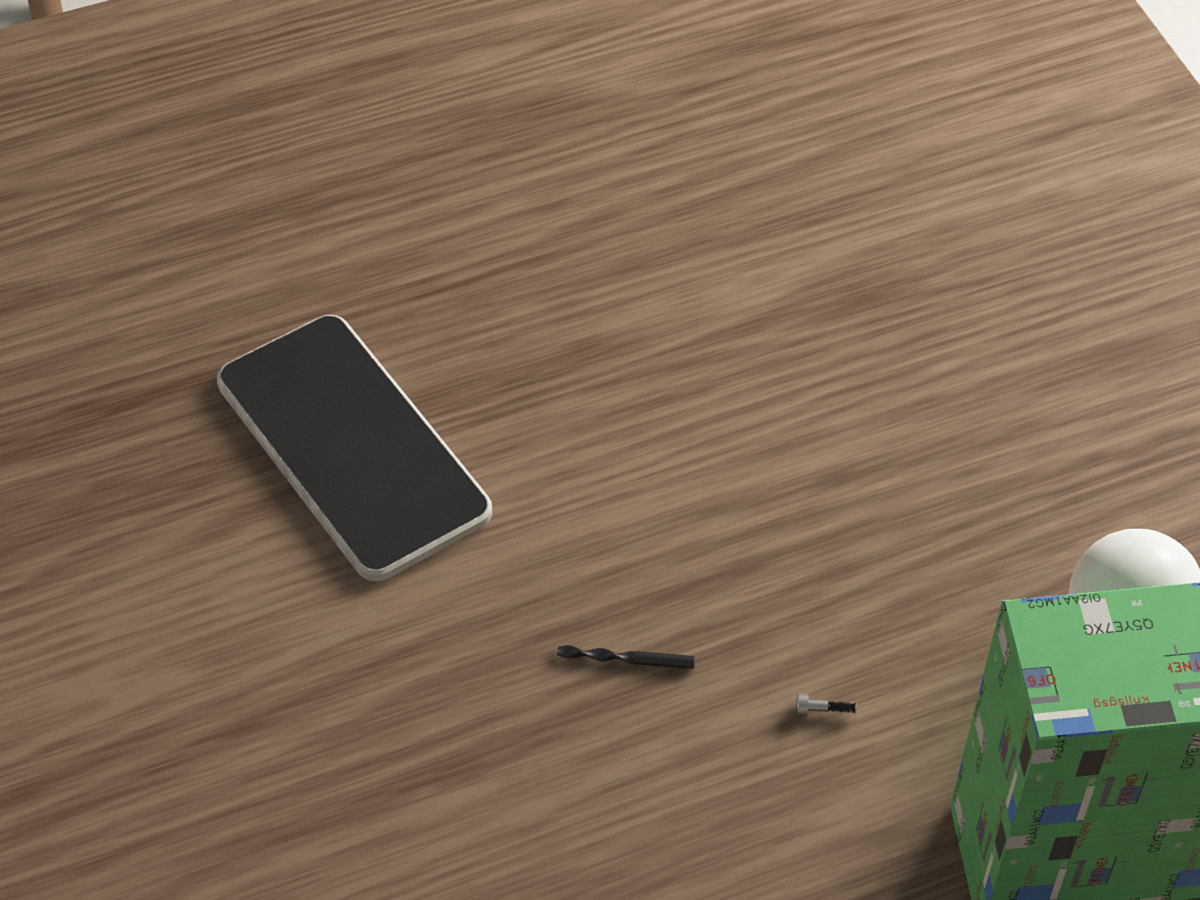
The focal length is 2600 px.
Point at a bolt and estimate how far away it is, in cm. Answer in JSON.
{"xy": [821, 705], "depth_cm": 111.1}
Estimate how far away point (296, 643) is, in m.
1.134
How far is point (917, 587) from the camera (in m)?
1.156
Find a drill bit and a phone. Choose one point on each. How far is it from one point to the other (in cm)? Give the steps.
Drill bit: at (630, 657), depth ≈ 112.8 cm
Phone: at (354, 447), depth ≈ 118.8 cm
Offset in the image plane ≈ 15.5 cm
Depth offset = 118.8 − 112.8 = 6.0 cm
Distance = √(offset in the image plane² + depth offset²) = √(15.5² + 6.0²) = 16.6 cm
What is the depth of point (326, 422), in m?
1.196
